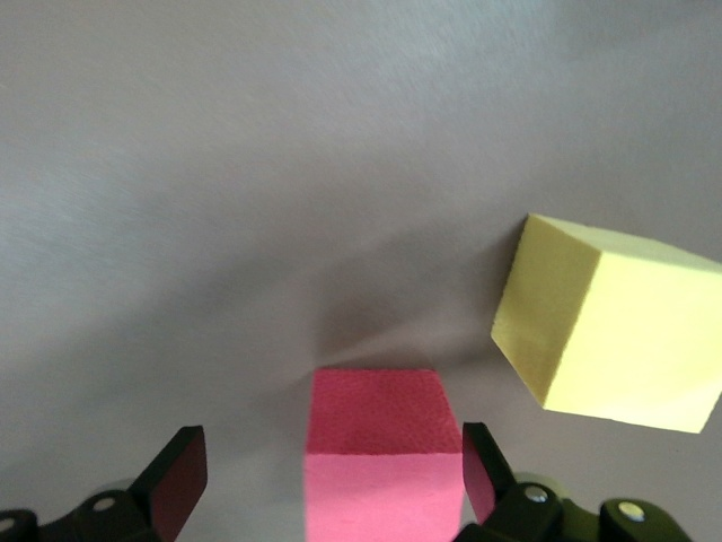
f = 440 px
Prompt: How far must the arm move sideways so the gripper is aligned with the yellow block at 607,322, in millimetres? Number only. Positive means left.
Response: -92

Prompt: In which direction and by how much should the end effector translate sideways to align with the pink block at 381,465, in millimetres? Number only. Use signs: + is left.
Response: -17

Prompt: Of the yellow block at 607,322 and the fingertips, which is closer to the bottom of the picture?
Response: the fingertips

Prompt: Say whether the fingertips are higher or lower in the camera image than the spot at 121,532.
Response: higher

